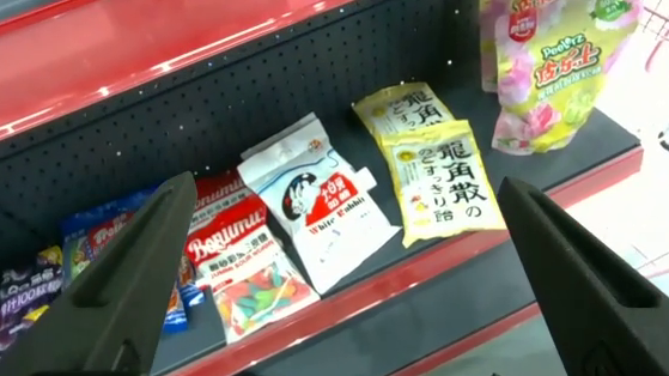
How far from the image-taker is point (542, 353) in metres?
0.88

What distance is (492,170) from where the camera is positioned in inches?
23.09

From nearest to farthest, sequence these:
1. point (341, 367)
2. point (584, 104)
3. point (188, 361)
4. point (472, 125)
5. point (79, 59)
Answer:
point (79, 59) → point (188, 361) → point (584, 104) → point (472, 125) → point (341, 367)

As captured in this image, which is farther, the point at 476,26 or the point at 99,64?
the point at 476,26

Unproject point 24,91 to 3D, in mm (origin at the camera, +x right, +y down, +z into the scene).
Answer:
(-130, -40, 162)

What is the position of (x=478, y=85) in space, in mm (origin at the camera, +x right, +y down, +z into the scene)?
(239, -170, 678)

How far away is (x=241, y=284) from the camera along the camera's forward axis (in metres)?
0.50

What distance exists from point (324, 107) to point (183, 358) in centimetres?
42.6

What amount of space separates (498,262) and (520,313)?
0.379ft

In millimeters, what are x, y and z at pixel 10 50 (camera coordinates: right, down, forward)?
(-129, -55, 155)

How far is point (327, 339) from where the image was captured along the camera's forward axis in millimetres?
849

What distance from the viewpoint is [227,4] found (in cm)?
17.3

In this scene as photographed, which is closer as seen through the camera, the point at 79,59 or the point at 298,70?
the point at 79,59

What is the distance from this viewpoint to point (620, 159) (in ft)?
1.91

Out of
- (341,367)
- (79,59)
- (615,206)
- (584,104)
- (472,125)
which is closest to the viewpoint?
(79,59)

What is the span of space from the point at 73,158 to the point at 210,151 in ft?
0.61

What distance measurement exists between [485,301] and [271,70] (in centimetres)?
66.3

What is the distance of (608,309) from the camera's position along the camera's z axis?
0.08m

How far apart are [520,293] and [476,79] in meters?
0.48

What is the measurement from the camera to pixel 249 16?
178mm

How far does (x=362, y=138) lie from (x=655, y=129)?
0.95 meters

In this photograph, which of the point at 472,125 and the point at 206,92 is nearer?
the point at 206,92

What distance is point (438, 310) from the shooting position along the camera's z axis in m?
0.87
